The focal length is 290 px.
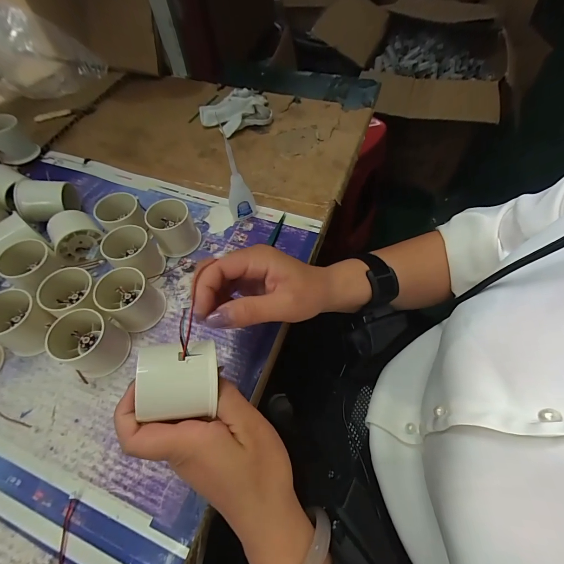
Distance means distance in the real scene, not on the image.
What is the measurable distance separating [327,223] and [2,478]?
1.369 feet

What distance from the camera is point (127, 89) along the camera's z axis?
2.033 feet

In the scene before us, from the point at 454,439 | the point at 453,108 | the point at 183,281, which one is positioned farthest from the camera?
the point at 453,108

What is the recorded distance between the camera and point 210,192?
442mm

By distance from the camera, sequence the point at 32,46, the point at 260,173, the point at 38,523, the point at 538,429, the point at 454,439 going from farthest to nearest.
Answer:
the point at 32,46 → the point at 260,173 → the point at 38,523 → the point at 454,439 → the point at 538,429

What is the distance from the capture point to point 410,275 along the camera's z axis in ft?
1.09

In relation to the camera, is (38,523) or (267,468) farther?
(38,523)

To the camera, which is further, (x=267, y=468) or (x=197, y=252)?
(x=197, y=252)

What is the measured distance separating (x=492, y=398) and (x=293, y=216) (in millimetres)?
296

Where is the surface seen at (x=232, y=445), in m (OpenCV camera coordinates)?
(-0.031, 0.103, 0.185)

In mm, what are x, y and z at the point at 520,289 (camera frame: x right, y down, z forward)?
(167, 5, 206)

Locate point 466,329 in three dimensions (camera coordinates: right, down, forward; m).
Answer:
(0.139, 0.036, 0.222)

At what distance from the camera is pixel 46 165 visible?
47.2 centimetres

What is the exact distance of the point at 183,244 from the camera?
1.237ft

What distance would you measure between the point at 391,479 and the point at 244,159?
1.516 feet

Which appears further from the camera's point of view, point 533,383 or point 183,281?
point 183,281

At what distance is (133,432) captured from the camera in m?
0.18

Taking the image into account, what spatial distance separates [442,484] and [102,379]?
0.31 metres

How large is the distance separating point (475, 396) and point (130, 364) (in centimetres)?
30.6

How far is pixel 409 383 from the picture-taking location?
0.31m

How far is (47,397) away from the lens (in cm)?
28.8

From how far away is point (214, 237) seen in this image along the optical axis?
39.1 cm

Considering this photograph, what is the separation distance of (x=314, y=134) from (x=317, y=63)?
82.6 cm
